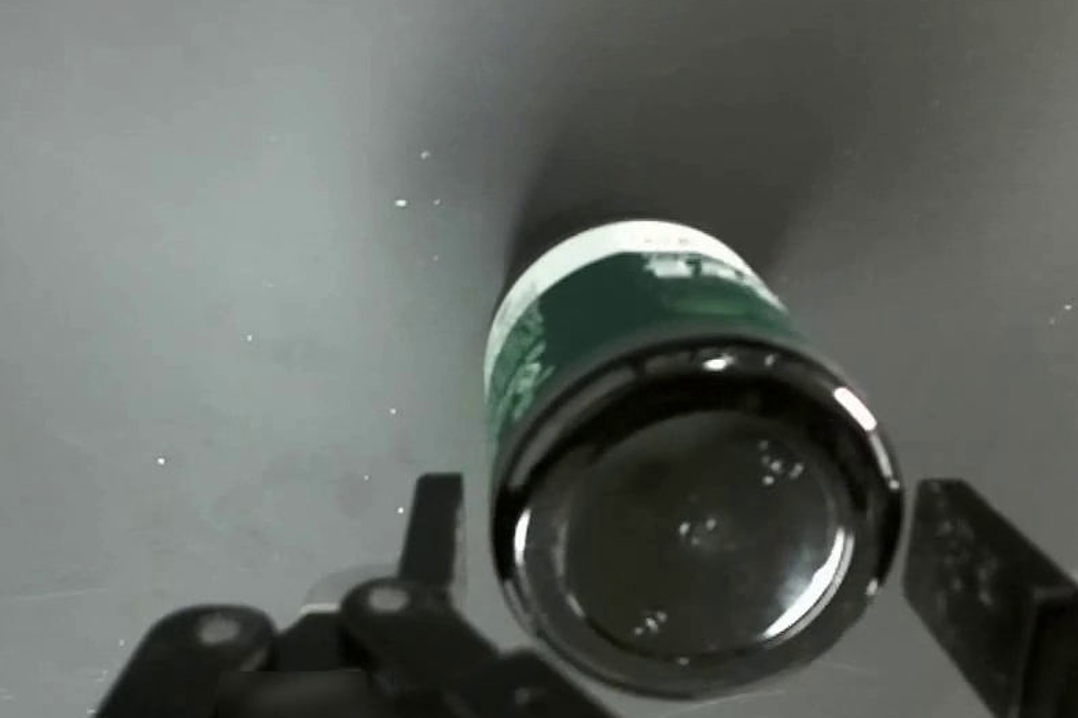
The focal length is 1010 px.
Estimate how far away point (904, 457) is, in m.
0.28
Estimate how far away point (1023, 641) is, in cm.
13.0
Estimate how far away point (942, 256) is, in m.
0.26
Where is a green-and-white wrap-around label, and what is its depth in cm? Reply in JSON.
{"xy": [641, 275], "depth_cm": 17.3}
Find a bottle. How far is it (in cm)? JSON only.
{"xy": [696, 481], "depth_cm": 14.8}
